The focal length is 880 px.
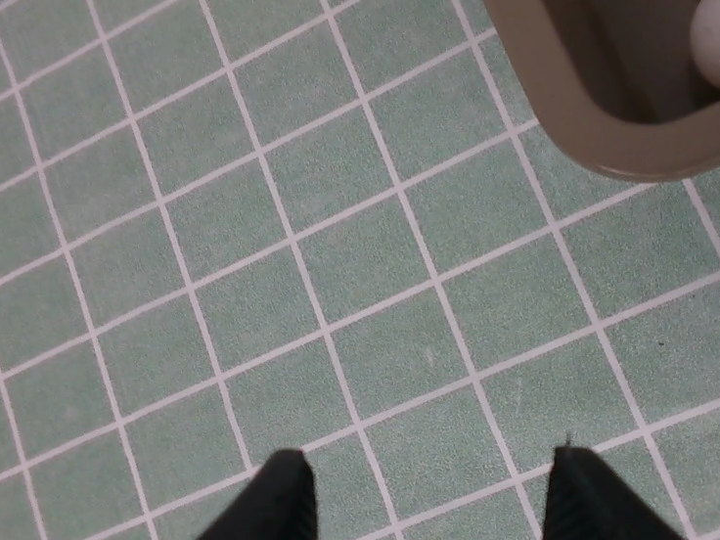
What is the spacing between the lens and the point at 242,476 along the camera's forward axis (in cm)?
34.2

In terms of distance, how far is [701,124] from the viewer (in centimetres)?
21.9

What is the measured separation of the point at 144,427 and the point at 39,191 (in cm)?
11.5

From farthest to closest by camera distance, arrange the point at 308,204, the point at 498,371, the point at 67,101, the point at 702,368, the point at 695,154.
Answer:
the point at 67,101 → the point at 308,204 → the point at 498,371 → the point at 702,368 → the point at 695,154

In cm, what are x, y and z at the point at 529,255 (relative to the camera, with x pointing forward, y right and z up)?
(31.9, 6.2, 0.5)

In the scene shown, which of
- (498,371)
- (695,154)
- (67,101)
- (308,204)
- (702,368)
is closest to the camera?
(695,154)

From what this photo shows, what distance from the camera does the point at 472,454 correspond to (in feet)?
1.032

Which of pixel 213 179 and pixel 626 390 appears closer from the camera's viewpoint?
pixel 626 390

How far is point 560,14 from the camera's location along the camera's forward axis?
0.258 metres

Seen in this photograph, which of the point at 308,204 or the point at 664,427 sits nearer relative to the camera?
the point at 664,427

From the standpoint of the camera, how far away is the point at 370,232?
34.0 centimetres

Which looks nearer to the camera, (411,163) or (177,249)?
(411,163)

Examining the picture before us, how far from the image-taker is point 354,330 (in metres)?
0.336

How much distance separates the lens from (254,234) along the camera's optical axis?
356mm

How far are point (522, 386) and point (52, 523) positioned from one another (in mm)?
200

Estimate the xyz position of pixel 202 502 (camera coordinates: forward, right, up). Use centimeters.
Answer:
(34.6, -6.1, -9.1)

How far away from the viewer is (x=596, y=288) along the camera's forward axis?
309 millimetres

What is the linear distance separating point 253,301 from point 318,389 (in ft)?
0.146

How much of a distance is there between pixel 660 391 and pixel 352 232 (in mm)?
128

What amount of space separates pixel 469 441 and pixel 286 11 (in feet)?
0.617

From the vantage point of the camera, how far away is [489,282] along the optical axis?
32.2 cm

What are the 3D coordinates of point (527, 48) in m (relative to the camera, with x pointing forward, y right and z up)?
(0.238, 0.045, 0.060)
